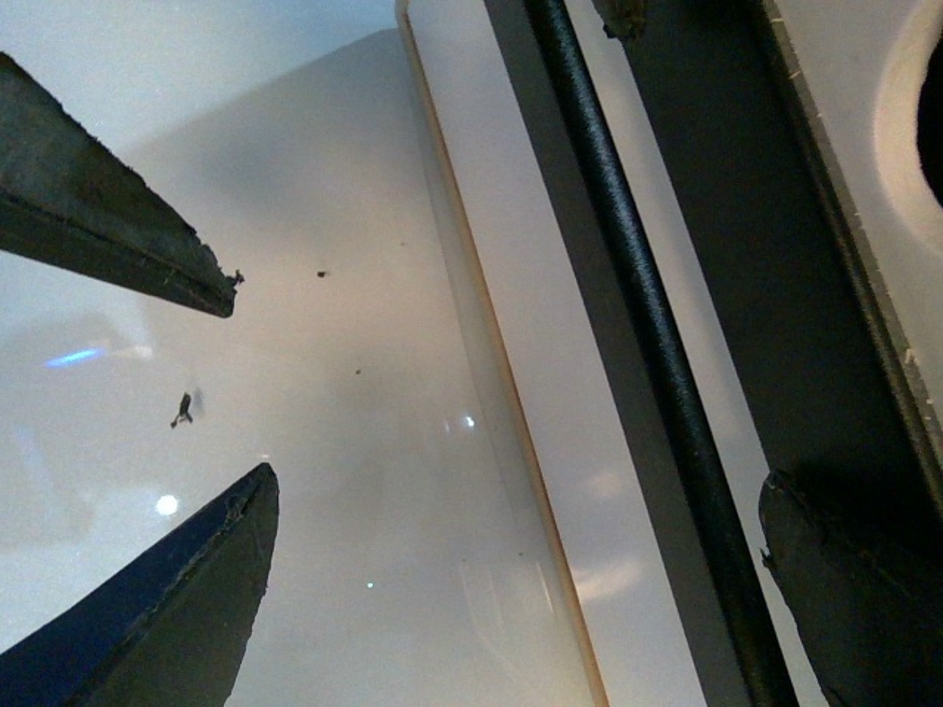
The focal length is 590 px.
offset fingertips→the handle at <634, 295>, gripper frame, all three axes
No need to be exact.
right by 2 cm, then up by 4 cm, then forward by 0 cm
